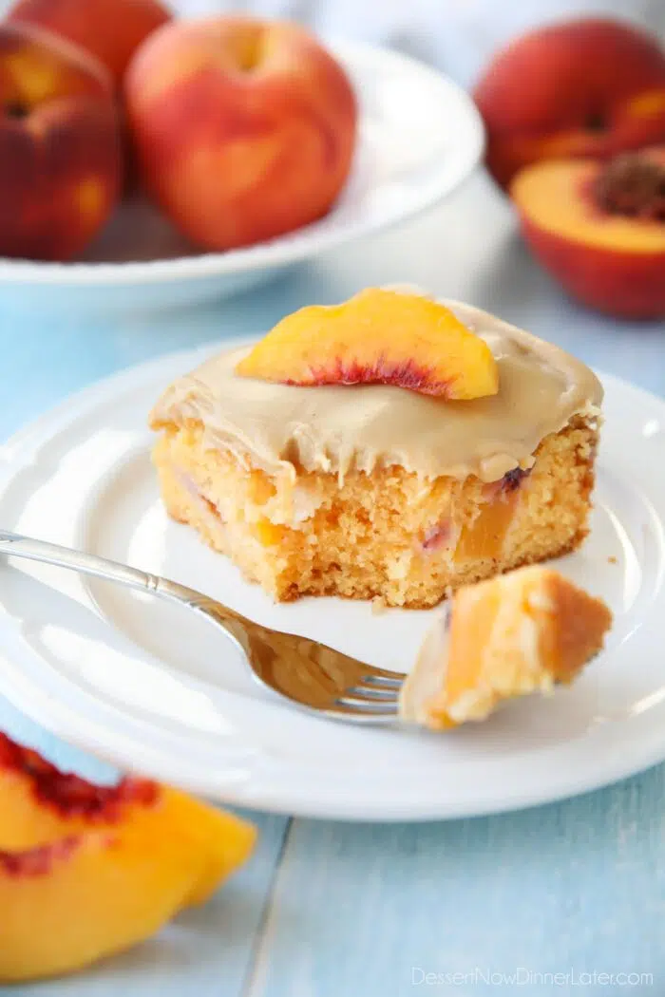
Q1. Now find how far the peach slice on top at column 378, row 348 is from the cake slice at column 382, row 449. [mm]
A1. 22 mm

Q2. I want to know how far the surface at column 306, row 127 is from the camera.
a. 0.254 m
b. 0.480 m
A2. b. 0.480 m

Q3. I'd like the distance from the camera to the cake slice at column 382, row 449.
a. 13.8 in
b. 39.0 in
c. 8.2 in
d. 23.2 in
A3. a. 13.8 in

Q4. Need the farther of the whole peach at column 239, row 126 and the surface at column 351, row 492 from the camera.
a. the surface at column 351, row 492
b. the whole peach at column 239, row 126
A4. b. the whole peach at column 239, row 126

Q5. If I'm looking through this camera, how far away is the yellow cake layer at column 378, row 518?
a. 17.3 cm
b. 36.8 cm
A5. b. 36.8 cm

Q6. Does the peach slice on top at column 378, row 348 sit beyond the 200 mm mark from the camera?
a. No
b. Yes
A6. b. Yes

